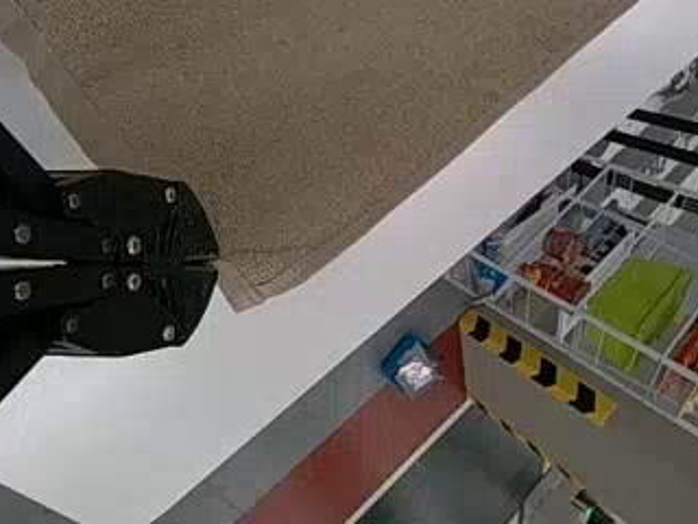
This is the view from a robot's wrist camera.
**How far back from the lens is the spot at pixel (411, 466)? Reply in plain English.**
The depth of the spot at pixel (411, 466) is 9.5 ft.

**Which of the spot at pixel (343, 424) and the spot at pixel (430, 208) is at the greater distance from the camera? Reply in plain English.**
Depth comparison of the spot at pixel (343, 424) and the spot at pixel (430, 208): the farther is the spot at pixel (343, 424).

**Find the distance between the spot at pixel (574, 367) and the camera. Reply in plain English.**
Measured from the camera, the spot at pixel (574, 367) is 6.5 ft away.

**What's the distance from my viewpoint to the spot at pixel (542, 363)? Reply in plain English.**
From where the picture was taken, the spot at pixel (542, 363) is about 6.9 ft away.

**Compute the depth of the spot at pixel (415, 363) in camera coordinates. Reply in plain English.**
The depth of the spot at pixel (415, 363) is 6.9 ft.

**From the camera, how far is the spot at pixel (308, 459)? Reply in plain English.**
From the lens, the spot at pixel (308, 459) is about 6.8 ft away.

